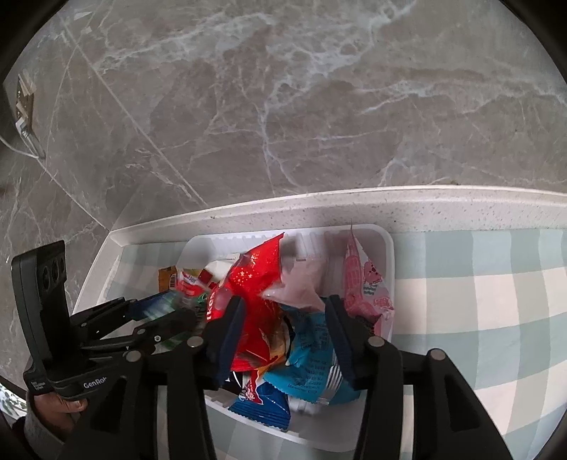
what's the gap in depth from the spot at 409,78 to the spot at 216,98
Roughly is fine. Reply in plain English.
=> Approximately 5 cm.
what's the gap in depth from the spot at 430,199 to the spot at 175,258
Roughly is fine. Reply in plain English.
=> Approximately 18 cm.
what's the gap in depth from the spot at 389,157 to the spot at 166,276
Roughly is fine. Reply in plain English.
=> Approximately 9 cm.
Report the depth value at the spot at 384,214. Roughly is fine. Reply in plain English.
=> The camera is 19 cm from the spot at 384,214.
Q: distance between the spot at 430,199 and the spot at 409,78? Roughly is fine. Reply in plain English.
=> Roughly 10 cm.
